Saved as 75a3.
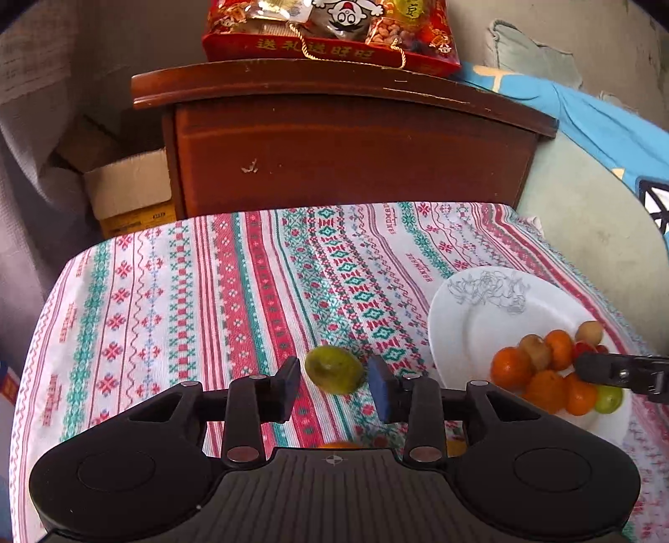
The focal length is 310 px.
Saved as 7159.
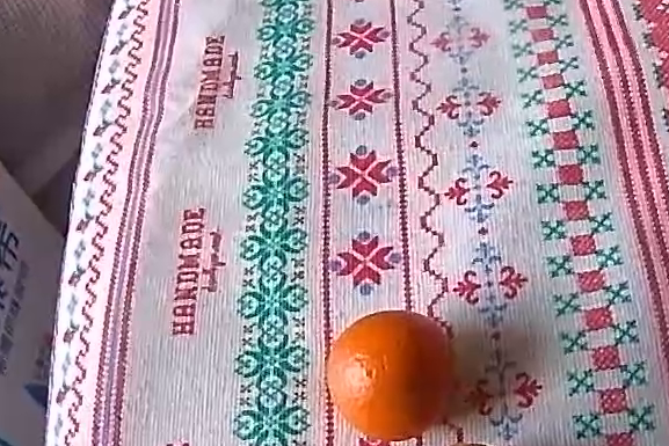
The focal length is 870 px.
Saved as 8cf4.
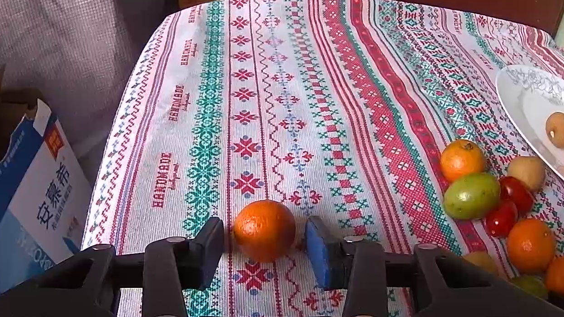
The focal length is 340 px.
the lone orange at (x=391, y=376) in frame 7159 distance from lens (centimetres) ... 19.3
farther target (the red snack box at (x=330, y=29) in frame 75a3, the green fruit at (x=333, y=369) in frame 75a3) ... red snack box
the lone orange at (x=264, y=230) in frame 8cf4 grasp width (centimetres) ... 3.0
